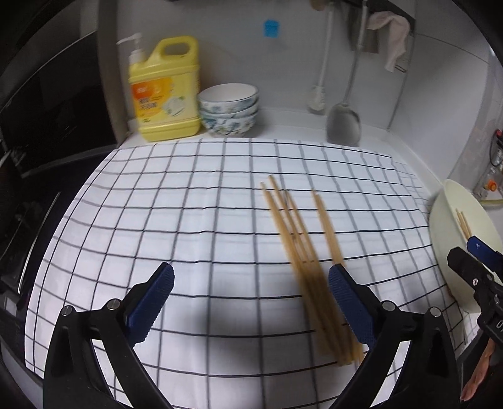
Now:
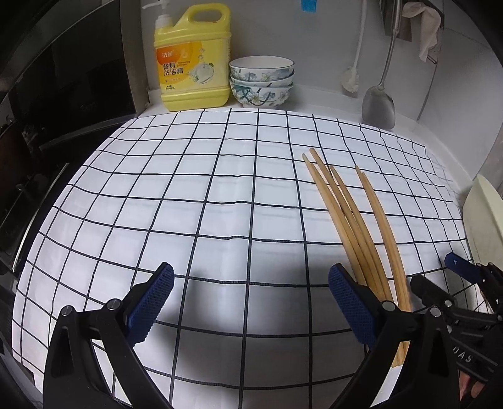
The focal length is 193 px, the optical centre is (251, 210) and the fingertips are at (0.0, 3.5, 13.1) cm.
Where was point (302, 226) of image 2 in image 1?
[255, 250]
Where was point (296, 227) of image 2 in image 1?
[250, 250]
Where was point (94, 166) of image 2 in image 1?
[85, 200]
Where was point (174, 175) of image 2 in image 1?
[153, 208]
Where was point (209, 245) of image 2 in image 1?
[181, 268]
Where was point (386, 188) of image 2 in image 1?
[341, 206]
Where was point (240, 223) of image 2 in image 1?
[205, 249]
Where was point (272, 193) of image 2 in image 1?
[232, 222]
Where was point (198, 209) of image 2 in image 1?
[172, 238]
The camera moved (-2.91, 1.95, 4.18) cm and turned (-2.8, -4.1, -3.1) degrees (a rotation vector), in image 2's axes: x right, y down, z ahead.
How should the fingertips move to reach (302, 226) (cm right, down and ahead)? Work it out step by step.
In image 1: (255, 250)
Lens distortion: small
With the camera's turn undone = (255, 250) rotated by (2.8, 4.1, 3.1) degrees = (267, 241)
Parallax in x = 267 − 302 = -35 px
Pixels from centre = 267 − 251 = 16 px
Depth = (focal length × move right − pixels from centre × move ahead) ÷ parallax = (193 × (-2.91) − 16 × 4.18) ÷ (-35) = (-561.63 − 66.88) ÷ (-35) = -628.51 ÷ (-35) = 18.0 cm
Right of the camera ≈ 4.9 cm
Down from the camera ≈ 1.6 cm
From the fingertips = (right, down, depth) − fingertips = (4.9, 1.6, 18.0) − (0.0, 3.5, 13.1) = (4.9, -1.9, 4.9) cm
Would the fingertips close on that exact spot? no
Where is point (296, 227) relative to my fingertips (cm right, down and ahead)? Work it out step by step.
In image 1: (250, 250)
Lens distortion: small
With the camera's turn undone = (250, 250) rotated by (2.8, 4.1, 3.1) degrees = (262, 241)
Parallax in x = 262 − 296 = -34 px
Pixels from centre = 262 − 251 = 11 px
Depth = (focal length × move right − pixels from centre × move ahead) ÷ parallax = (193 × (-2.91) − 11 × 4.18) ÷ (-34) = (-561.63 − 45.98) ÷ (-34) = -607.61 ÷ (-34) = 17.9 cm
Right of the camera = (x − centre x) × depth ÷ focal length = (296 − 251) × 17.9 ÷ 193 = 4.2 cm
Down from the camera = (y − centre y) × depth ÷ focal length = (227 − 210) × 17.9 ÷ 193 = 1.6 cm
From the fingertips = (right, down, depth) − fingertips = (4.2, 1.6, 17.9) − (0.0, 3.5, 13.1) = (4.2, -1.9, 4.8) cm
Would the fingertips close on that exact spot? no
